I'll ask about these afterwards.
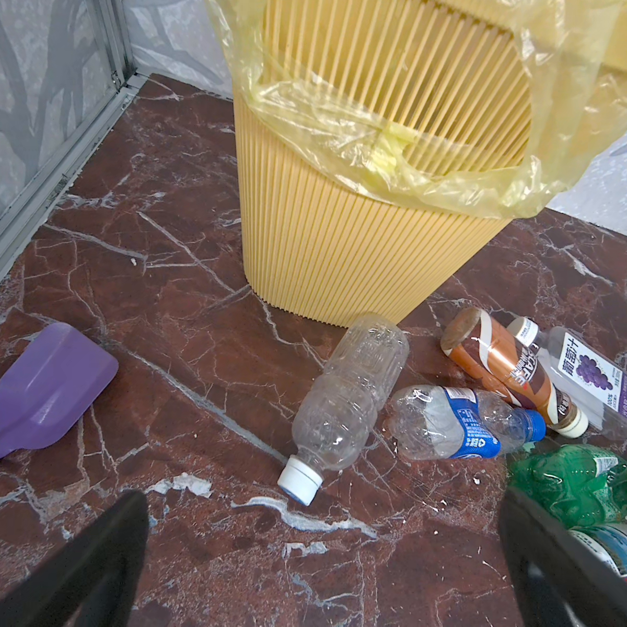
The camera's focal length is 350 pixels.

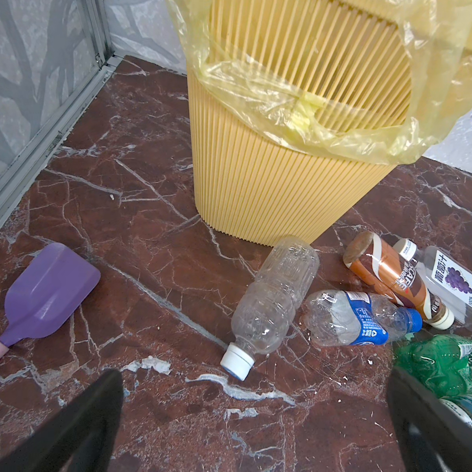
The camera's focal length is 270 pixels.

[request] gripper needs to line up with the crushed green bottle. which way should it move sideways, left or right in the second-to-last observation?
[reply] Right.
